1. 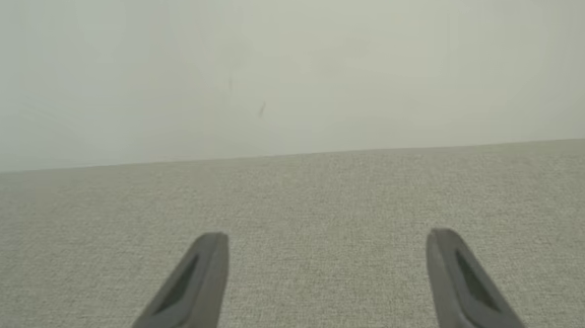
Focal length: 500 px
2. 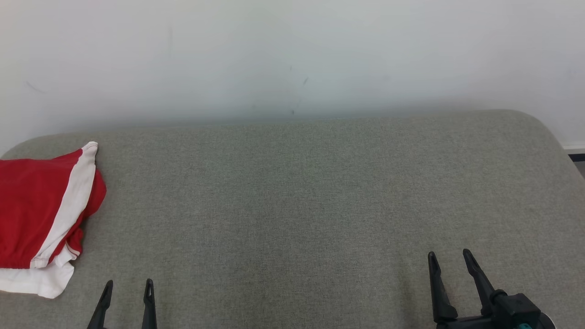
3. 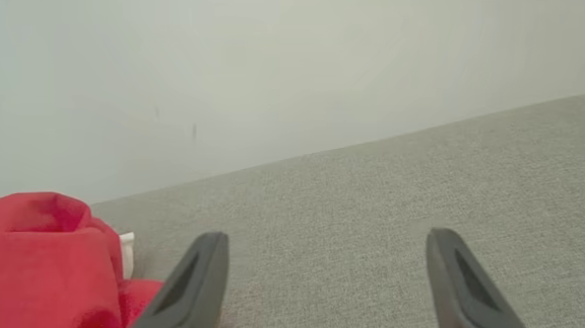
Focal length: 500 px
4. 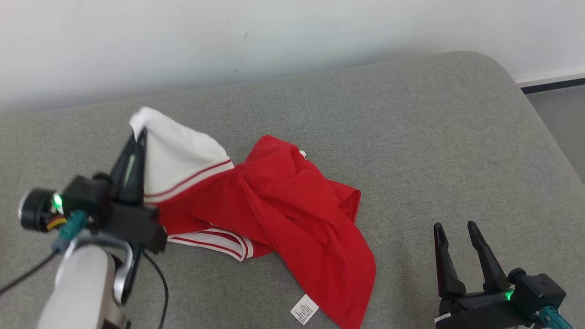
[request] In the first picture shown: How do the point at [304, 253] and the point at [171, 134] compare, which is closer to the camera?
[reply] the point at [304, 253]
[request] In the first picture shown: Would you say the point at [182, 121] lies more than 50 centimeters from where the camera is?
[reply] yep
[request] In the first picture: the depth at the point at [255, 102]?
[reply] 64.1 centimeters
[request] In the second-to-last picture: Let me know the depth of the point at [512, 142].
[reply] 38.7 centimeters
